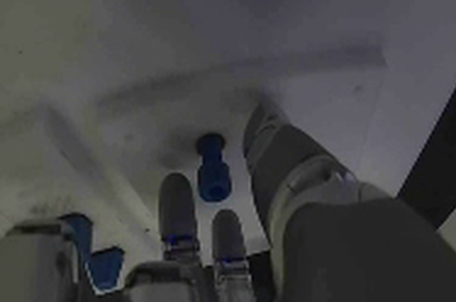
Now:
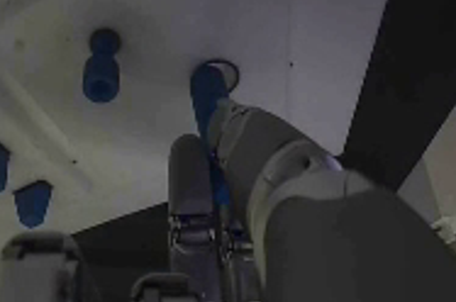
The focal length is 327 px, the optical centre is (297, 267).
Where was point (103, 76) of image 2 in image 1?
[219, 182]
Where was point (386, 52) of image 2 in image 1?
[434, 147]
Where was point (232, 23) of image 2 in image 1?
[321, 133]
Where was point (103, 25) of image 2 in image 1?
[212, 130]
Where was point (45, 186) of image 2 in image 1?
[118, 251]
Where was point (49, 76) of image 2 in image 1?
[150, 166]
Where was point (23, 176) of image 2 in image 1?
[100, 243]
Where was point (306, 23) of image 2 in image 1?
[377, 131]
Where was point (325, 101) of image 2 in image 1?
[378, 185]
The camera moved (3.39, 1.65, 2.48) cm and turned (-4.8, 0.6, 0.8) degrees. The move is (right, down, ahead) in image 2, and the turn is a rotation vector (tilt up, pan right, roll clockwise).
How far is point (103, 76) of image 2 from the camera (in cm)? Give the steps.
In image 1: (219, 182)
Lens distortion: too large to triangulate
Depth ≈ 9.1 cm
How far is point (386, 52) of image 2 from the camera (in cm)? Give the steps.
In image 1: (434, 147)
Lens distortion: too large to triangulate
Depth ≈ 15.7 cm
